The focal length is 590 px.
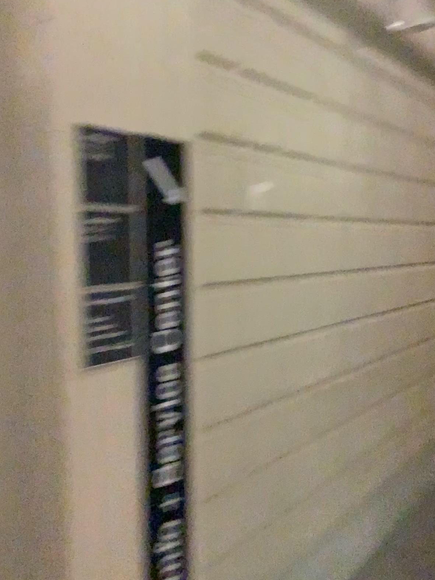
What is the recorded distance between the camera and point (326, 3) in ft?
9.11

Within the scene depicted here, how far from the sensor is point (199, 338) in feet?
7.11

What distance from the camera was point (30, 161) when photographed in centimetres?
154

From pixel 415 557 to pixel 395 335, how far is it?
133 cm

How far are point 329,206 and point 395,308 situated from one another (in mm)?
1061

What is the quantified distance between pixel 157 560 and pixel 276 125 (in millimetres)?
1760

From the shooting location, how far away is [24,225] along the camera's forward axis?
157 centimetres

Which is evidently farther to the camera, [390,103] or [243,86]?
[390,103]

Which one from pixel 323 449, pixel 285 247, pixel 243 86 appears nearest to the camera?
pixel 243 86

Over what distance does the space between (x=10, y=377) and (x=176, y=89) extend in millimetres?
979

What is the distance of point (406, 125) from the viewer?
3642 mm

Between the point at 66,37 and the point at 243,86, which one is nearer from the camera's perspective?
the point at 66,37

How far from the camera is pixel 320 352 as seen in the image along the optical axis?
9.65ft

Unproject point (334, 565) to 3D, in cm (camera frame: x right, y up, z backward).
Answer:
(63, -149, -318)

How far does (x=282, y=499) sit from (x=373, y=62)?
235 cm

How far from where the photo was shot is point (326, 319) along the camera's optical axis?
2968 mm

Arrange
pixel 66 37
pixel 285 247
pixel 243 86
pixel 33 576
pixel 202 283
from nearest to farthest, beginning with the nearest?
pixel 66 37
pixel 33 576
pixel 202 283
pixel 243 86
pixel 285 247

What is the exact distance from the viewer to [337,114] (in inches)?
117

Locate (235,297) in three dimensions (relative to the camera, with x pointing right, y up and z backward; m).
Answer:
(0.07, -0.03, -2.35)

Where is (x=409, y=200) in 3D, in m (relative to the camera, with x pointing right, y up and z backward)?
(1.22, 0.57, -3.74)

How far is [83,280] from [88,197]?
0.22m

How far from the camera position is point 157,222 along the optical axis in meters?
1.76

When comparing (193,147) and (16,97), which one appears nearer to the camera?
(16,97)
